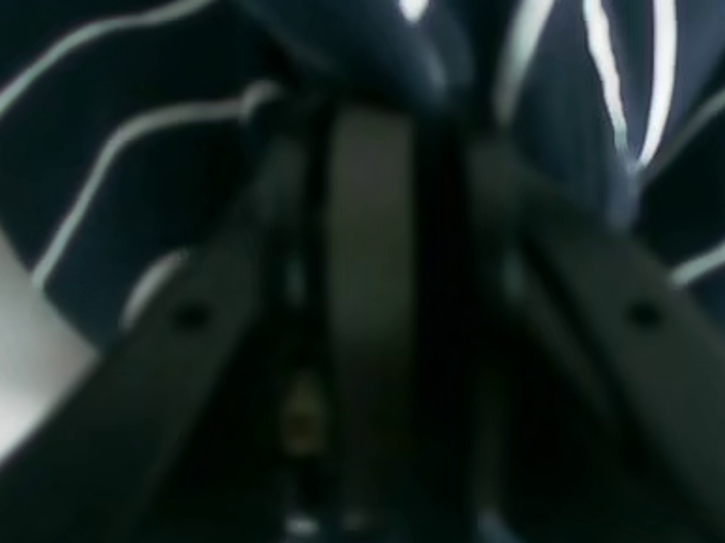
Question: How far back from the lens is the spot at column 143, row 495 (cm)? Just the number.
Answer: 6.8

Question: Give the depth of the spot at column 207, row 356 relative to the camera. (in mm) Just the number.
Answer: 82

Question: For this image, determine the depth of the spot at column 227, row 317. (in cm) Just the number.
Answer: 8.7

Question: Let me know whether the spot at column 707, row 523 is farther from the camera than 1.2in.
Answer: yes

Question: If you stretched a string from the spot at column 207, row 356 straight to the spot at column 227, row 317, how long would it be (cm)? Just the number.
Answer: 0.6

